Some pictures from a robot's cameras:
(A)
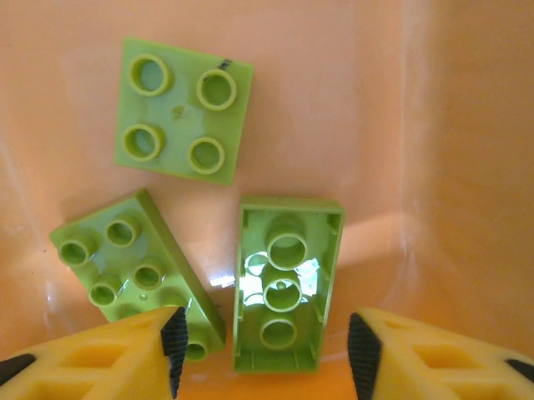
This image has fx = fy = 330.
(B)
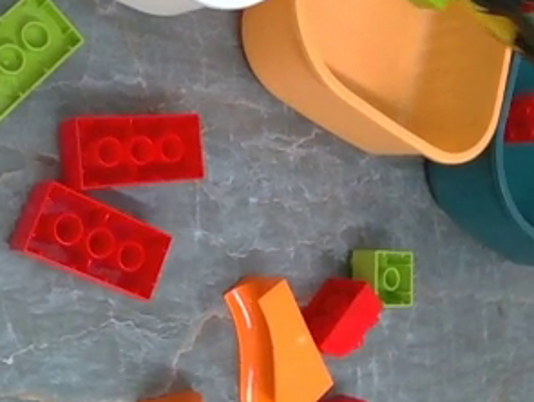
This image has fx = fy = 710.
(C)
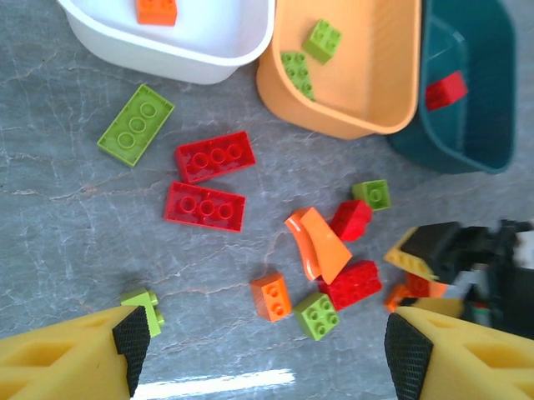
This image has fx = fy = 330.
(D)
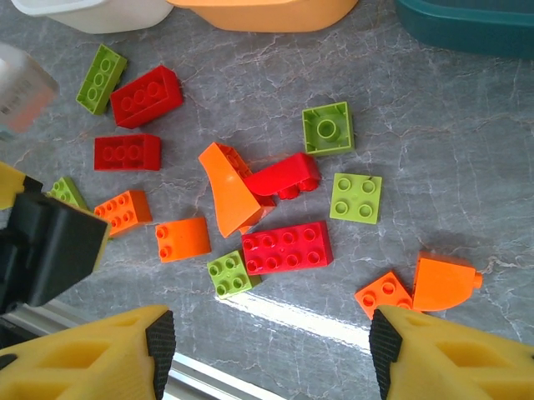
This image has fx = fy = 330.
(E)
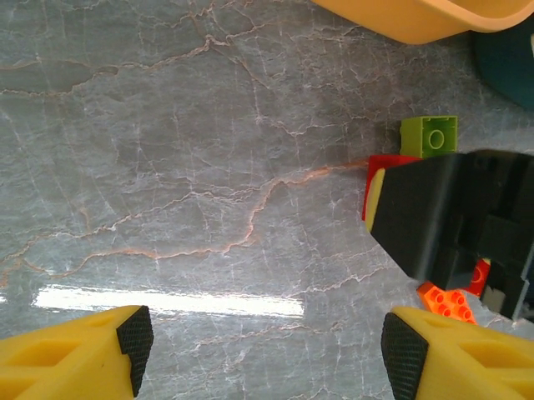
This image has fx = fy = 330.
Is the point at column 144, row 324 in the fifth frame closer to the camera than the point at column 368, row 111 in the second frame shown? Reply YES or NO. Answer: YES.
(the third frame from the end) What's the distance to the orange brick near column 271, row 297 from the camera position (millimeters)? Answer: 275 mm.
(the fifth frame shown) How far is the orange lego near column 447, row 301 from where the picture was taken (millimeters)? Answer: 263 mm.
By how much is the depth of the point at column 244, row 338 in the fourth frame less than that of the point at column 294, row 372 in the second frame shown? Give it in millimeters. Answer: 89 mm.
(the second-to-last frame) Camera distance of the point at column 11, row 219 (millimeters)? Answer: 169 mm.
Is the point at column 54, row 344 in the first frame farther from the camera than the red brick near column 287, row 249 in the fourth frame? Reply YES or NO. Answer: NO.
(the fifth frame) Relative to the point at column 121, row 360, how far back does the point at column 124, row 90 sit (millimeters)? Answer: 105 mm.
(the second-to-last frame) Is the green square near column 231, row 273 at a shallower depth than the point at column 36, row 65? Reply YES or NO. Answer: NO.
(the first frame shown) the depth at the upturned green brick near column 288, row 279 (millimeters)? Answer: 106 mm.
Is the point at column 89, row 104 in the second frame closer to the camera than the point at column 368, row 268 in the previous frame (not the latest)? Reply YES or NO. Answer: NO.
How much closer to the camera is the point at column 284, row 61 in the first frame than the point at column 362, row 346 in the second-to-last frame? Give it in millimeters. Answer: 138 mm.
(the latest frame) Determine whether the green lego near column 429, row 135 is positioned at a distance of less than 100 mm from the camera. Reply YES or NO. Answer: NO.
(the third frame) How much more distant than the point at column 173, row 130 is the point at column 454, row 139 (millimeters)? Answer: 155 mm.
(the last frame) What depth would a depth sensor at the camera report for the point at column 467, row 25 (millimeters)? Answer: 169 mm.
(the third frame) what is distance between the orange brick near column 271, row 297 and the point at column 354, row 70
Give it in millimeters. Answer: 276 mm.
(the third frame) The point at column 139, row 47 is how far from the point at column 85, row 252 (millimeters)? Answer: 156 mm.
